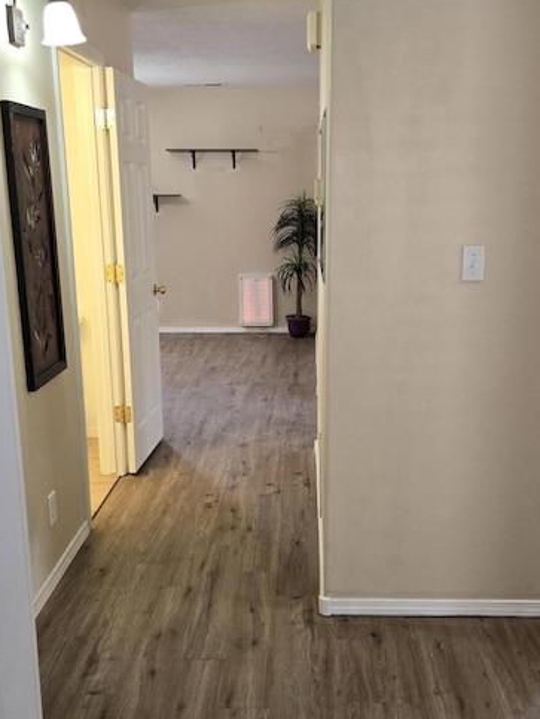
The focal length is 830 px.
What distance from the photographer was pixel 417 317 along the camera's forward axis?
276 cm

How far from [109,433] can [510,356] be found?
2.48 meters

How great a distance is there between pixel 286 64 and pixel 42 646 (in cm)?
527

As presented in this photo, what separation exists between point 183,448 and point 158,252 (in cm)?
424

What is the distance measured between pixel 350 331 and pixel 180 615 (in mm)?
1211

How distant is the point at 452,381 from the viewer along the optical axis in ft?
9.16

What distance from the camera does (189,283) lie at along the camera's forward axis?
895cm

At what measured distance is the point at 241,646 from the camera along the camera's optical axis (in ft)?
9.10

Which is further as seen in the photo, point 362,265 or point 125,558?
point 125,558

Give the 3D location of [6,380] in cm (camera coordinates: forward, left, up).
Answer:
(161, 50, -4)

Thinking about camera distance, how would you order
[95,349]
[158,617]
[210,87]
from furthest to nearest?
[210,87]
[95,349]
[158,617]

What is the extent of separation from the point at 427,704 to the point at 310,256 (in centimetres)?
670

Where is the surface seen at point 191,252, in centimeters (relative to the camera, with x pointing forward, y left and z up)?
(891, 83, 112)

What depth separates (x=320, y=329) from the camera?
343 cm

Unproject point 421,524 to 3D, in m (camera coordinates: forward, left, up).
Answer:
(2.88, -0.53, -0.58)

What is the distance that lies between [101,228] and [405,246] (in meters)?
2.05

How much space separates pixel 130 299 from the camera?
14.6ft

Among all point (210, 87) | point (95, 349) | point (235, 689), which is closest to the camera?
point (235, 689)

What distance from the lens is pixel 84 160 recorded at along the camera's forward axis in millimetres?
4368

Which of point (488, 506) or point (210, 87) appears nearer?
point (488, 506)

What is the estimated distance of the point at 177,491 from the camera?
14.0 ft

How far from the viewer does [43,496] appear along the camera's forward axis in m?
3.16

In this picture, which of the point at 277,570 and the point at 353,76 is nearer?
the point at 353,76
